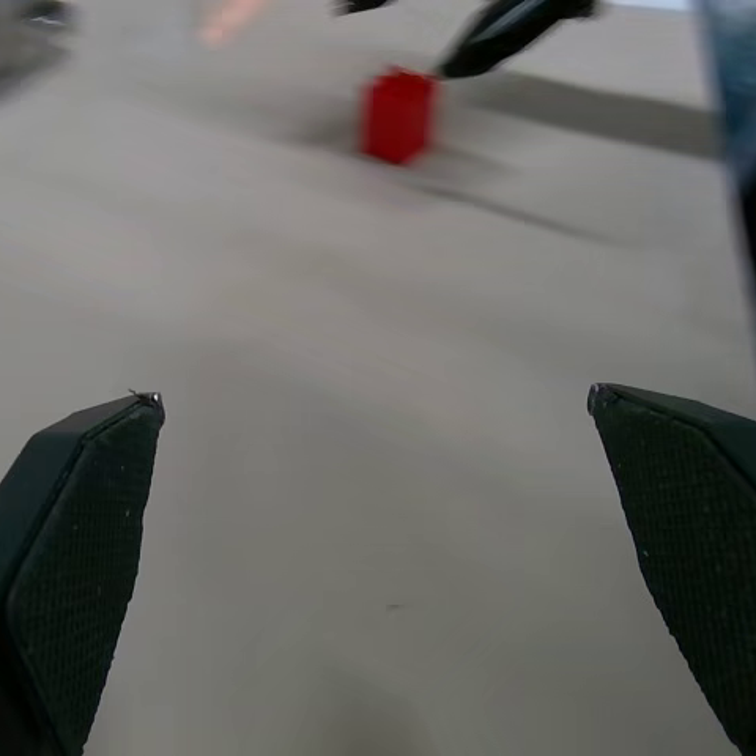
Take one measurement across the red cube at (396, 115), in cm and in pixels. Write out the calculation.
Real size ≈ 3.6 cm
Opposite edges: (361, 111), (432, 120)
Size in pixels = √((432 - 361)² + (120 - 111)²) = 72 px
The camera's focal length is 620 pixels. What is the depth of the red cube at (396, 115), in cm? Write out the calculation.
Distance = focal length · real size / size in pixels = 620 · 3.6 / 72 = 31.0 cm
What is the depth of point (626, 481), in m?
0.09
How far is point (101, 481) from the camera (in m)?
0.08
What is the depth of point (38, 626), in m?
0.06
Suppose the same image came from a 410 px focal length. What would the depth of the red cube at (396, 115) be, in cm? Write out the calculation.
Distance = focal length · real size / size in pixels = 410 · 3.6 / 72 = 20.5 cm
